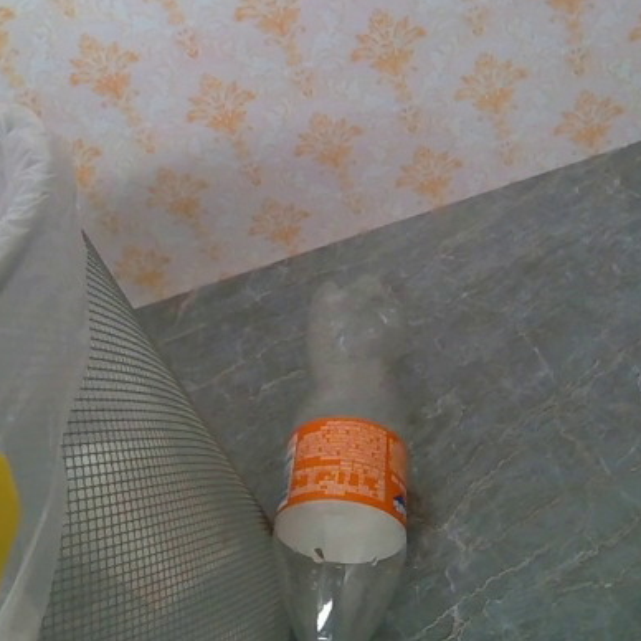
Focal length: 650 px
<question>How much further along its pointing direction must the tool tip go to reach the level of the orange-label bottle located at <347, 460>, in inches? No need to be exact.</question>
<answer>7 inches</answer>
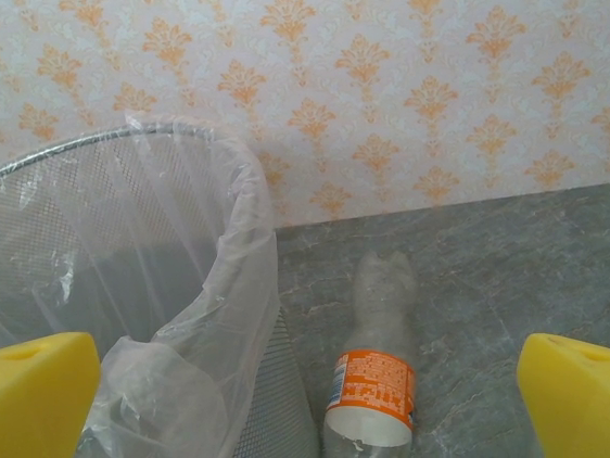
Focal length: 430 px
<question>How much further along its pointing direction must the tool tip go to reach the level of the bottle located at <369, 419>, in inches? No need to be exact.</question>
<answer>6 inches</answer>
